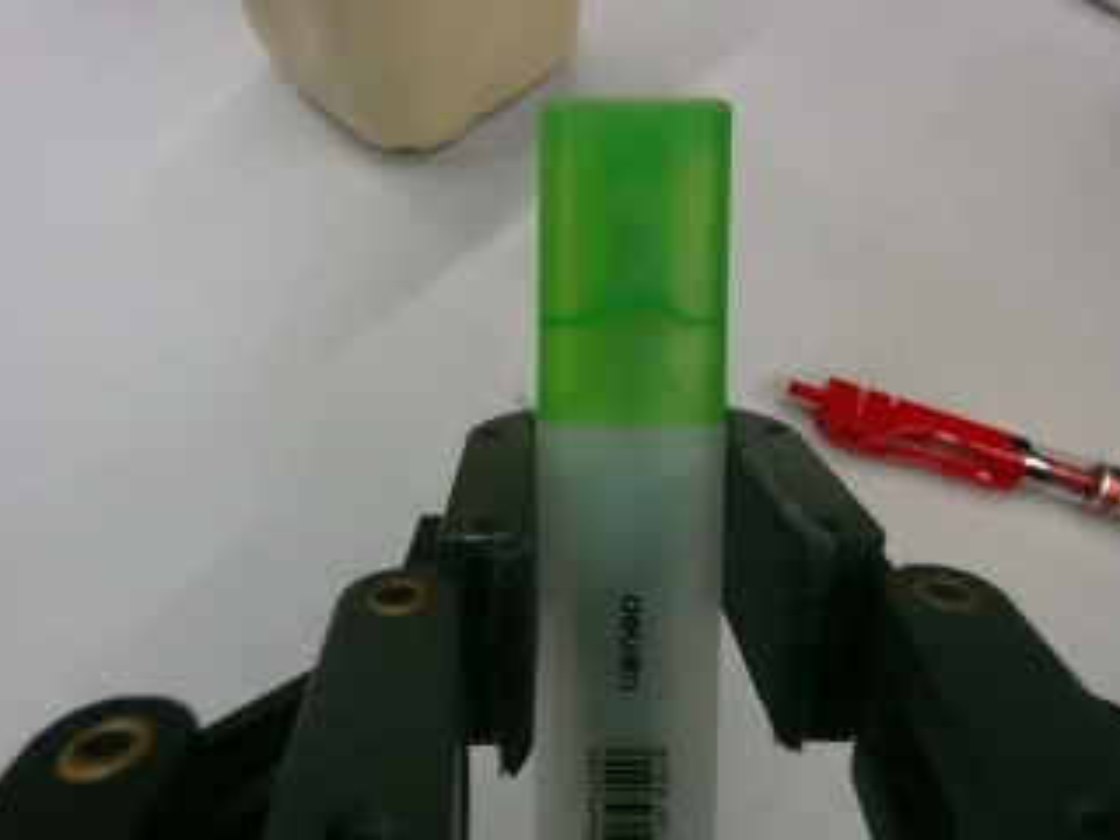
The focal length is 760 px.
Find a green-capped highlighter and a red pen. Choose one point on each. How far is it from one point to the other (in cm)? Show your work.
Green-capped highlighter: at (631, 215), depth ≈ 8.1 cm
Red pen: at (869, 421), depth ≈ 18.7 cm
Difference across the image ≈ 7.2 cm
Depth difference = 18.7 - 8.1 = 10.6 cm
Distance = √(difference across the image² + depth difference²) = √(7.2² + 10.6²) = 12.8 cm
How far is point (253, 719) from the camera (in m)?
0.065
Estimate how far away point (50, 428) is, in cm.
19.6
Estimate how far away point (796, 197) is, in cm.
23.0
